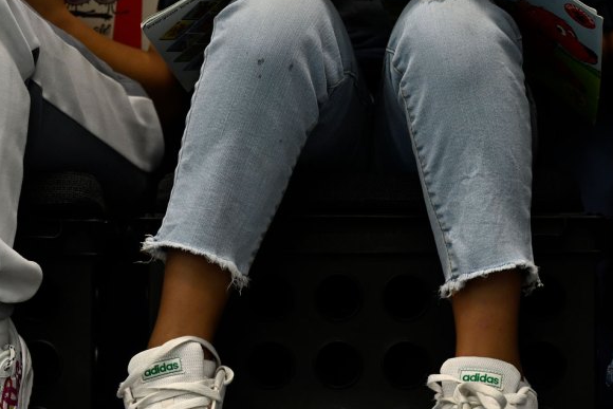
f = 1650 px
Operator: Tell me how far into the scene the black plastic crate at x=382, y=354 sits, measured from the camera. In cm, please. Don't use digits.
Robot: one hundred thirty-two centimetres
